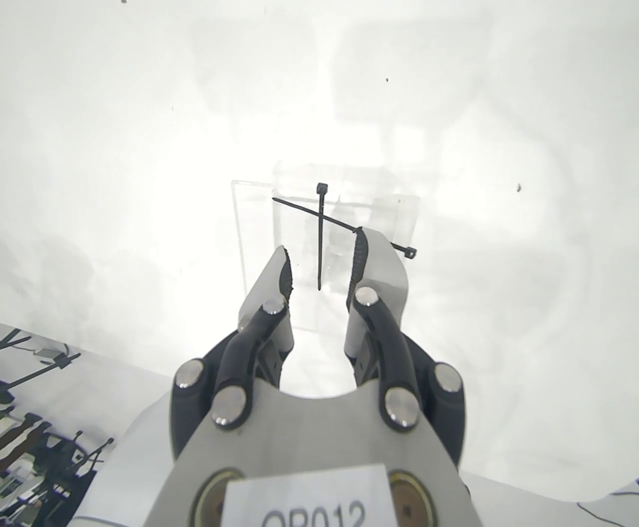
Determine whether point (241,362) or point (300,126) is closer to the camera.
point (241,362)

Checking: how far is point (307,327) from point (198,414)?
5.8 inches

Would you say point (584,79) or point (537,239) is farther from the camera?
point (537,239)

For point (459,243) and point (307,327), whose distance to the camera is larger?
point (307,327)

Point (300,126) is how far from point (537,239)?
6.1 inches

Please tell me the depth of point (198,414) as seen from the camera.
2.4 inches

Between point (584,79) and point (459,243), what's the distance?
3.5 inches

